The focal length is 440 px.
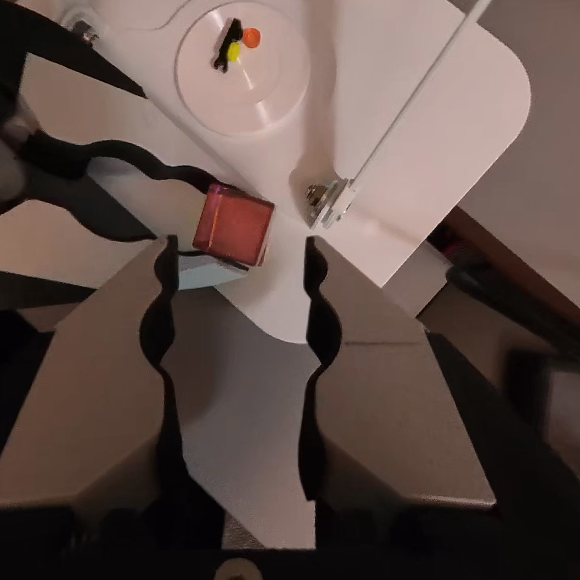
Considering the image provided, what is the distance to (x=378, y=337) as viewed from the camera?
0.095 m

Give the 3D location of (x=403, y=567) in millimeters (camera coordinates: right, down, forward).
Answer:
(12, 32, 54)

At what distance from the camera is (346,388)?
82 millimetres

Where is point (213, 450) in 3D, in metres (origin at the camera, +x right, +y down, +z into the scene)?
(-0.040, 0.077, 0.210)

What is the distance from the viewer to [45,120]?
13.4cm

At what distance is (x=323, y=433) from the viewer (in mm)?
74

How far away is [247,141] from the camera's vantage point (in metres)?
0.202

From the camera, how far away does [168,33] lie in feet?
0.663

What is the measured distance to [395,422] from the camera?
77 millimetres

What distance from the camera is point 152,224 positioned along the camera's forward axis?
0.673 feet

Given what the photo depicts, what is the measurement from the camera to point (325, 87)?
0.204m
